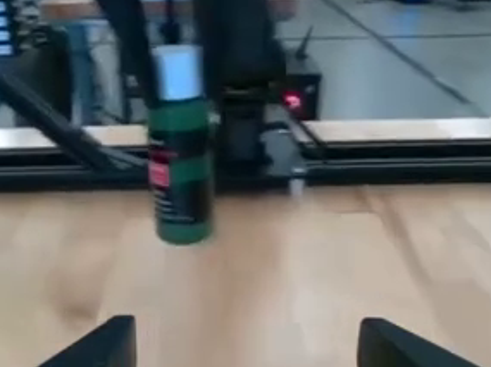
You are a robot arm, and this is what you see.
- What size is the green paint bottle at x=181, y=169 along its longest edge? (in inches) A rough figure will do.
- My estimate is 4in.
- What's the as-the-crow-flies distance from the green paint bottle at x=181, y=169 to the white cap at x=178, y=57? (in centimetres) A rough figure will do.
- About 5cm, straight-line.
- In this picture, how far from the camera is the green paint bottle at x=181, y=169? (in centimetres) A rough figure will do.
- It's about 28cm away.
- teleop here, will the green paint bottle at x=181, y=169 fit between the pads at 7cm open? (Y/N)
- Y
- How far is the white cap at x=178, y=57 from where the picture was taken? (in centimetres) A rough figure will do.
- Somewhere near 26cm.
